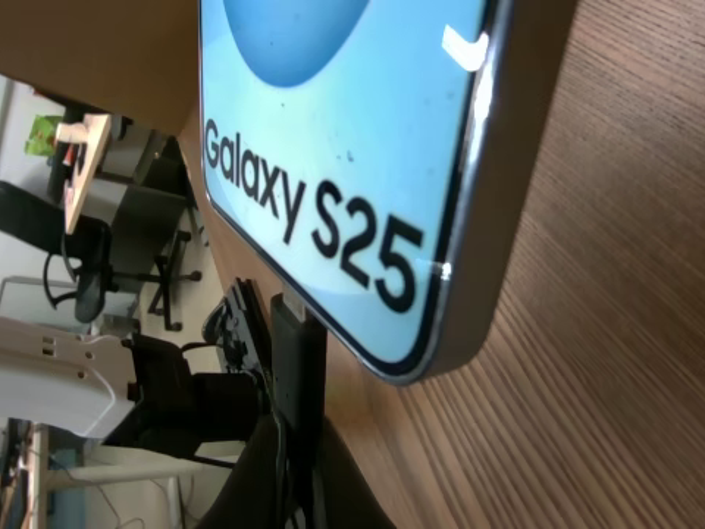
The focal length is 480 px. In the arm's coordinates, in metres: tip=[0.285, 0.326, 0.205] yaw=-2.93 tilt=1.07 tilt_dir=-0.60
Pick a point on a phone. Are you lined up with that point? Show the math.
Phone: pixel (376, 100)
Where the gripper would land, going straight down: (656, 411)
Offset right in the image ~ 0.053 m (measured in the arm's xy plane; from this camera angle, the point appears left of the landing spot)
Offset up in the image ~ 0.036 m
Image right, in the arm's axes = (cos(yaw), sin(yaw)) = (cos(-2.93), sin(-2.93)) = (-0.978, -0.210)
Image up, in the arm's axes = (-sin(yaw), cos(yaw)) = (0.210, -0.978)
Move = offset right * image right + offset up * image up = 0.053 * (-0.978, -0.210) + 0.036 * (0.210, -0.978) = (-0.044, -0.046) m
Target = tip + move = (0.285, 0.326) + (-0.044, -0.046) = (0.241, 0.280) m
Length of the move = sqrt((-0.044)**2 + (-0.046)**2) = 0.064 m
Lined up (within 0.02 m)? 0.064 >= 0.02, so no
